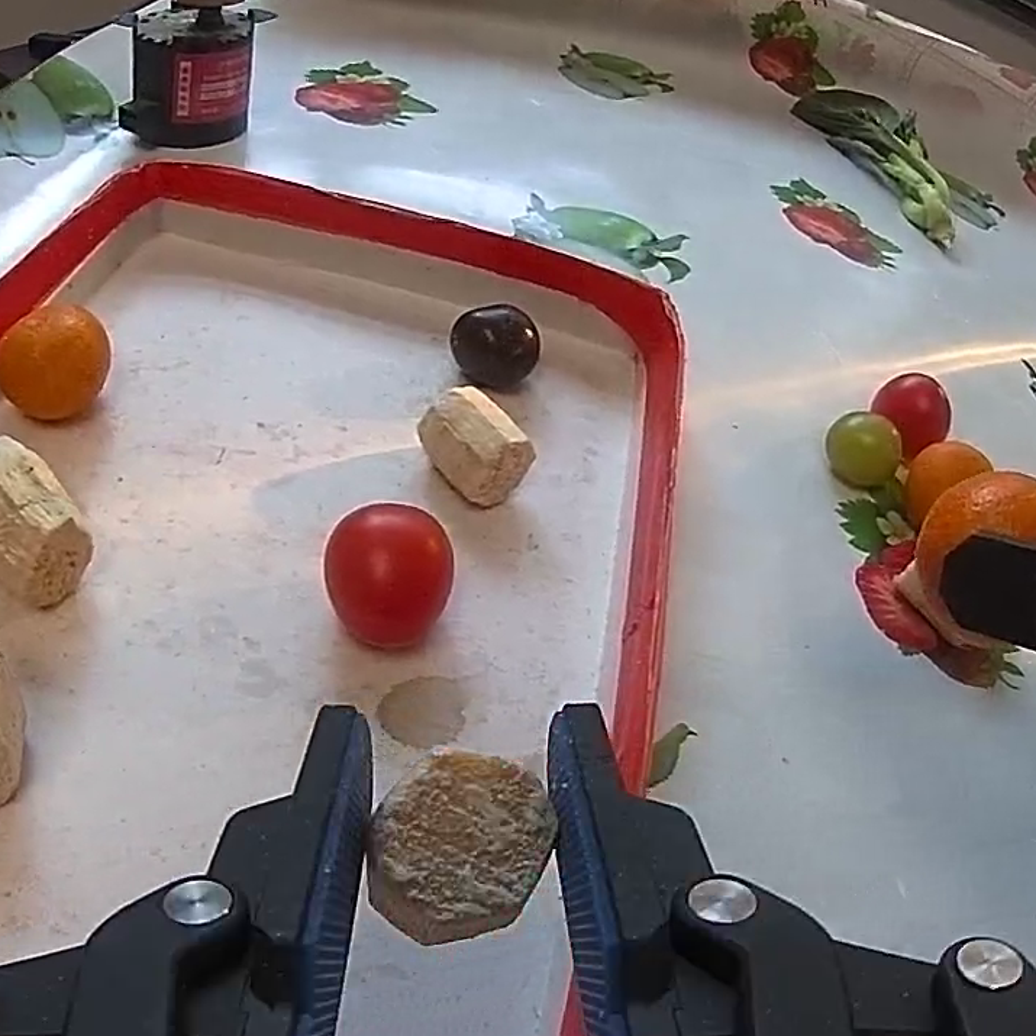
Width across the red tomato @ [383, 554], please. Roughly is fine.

Approx. 30 mm

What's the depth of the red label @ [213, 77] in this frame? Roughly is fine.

Approx. 362 mm

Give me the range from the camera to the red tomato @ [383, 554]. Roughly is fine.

Approx. 206 mm

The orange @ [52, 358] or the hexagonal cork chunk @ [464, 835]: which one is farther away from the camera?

The orange

